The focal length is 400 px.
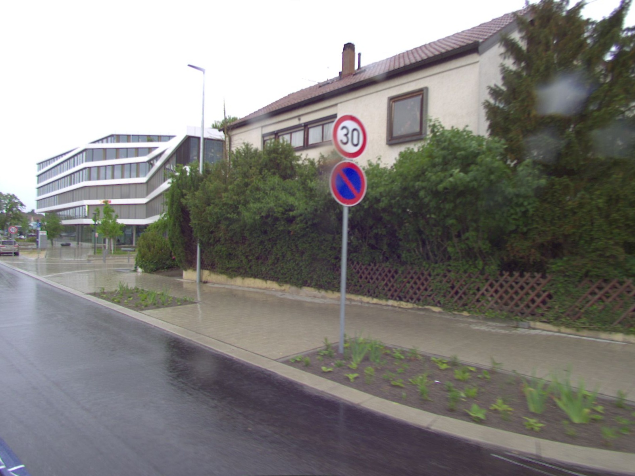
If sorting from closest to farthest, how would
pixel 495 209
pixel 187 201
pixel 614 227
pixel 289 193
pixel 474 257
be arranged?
pixel 614 227
pixel 495 209
pixel 474 257
pixel 289 193
pixel 187 201

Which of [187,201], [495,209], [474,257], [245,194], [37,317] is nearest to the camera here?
[495,209]

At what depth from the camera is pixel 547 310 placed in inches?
262

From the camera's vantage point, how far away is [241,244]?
1258 centimetres

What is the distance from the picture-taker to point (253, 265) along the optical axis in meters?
12.5

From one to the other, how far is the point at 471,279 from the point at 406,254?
138cm

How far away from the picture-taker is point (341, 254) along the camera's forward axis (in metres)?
9.59

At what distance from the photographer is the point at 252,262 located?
12.3 m

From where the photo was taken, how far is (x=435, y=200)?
24.2 ft

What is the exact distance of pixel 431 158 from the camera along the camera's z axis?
22.9 ft

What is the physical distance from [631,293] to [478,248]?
2.23 metres

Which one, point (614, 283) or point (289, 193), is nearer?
point (614, 283)

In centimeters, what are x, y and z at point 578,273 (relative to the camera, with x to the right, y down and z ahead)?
(404, 54, 637)

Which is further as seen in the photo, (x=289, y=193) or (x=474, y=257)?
(x=289, y=193)

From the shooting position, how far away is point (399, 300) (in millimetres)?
8673

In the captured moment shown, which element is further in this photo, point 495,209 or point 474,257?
point 474,257

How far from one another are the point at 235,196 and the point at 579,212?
832 cm

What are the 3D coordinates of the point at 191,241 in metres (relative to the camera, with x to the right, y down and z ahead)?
(-5.04, 0.15, 15.50)

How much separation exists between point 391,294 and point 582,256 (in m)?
3.60

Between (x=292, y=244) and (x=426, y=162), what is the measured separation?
4599 mm

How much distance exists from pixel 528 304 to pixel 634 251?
1.68 metres

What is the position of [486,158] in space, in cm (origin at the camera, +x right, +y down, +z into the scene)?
(279, -129, 672)

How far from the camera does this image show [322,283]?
34.1ft
